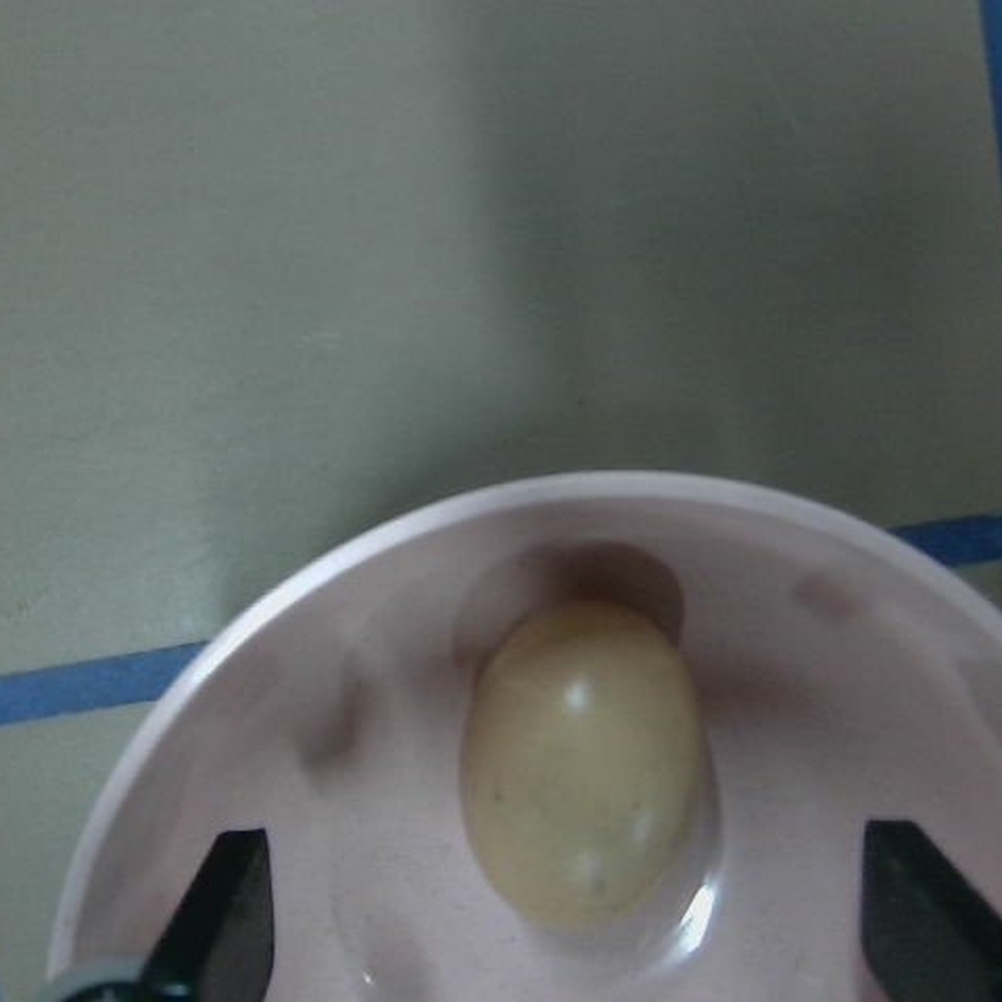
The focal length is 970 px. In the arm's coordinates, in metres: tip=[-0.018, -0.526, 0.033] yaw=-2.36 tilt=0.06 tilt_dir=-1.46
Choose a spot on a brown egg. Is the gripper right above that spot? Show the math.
Brown egg: at (585, 762)
Where the gripper would land: (558, 850)
Error right in the picture ≈ 0.005 m
Error up in the picture ≈ 0.015 m
Picture right, in the arm's axes = (cos(yaw), sin(yaw)) = (cos(-2.36), sin(-2.36)) = (-0.710, -0.704)
Picture up, in the arm's axes = (-sin(yaw), cos(yaw)) = (0.704, -0.710)
Move = error right × picture right + error up × picture up = 0.005 × (-0.710, -0.704) + 0.015 × (0.704, -0.710) = (0.007, -0.014) m
Target = tip + move = (-0.018, -0.526) + (0.007, -0.014) = (-0.011, -0.540) m
Distance to move = √(0.007² + (-0.014)²) = 0.016 m
Lined up (within 0.02 m)? 0.016 < 0.02, so yes
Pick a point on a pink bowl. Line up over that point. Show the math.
Pink bowl: at (332, 648)
Where the gripper would land: (558, 850)
Error right in the picture ≈ -0.038 m
Error up in the picture ≈ 0.032 m
Picture right, in the arm's axes = (cos(yaw), sin(yaw)) = (cos(-2.36), sin(-2.36)) = (-0.710, -0.704)
Picture up, in the arm's axes = (-sin(yaw), cos(yaw)) = (0.704, -0.710)
Move = error right × picture right + error up × picture up = -0.038 × (-0.710, -0.704) + 0.032 × (0.704, -0.710) = (0.050, 0.004) m
Target = tip + move = (-0.018, -0.526) + (0.050, 0.004) = (0.032, -0.522) m
Distance to move = √(0.050² + 0.004²) = 0.050 m
Lined up before moving (within 0.02 m)? 0.050 ≥ 0.02, so no
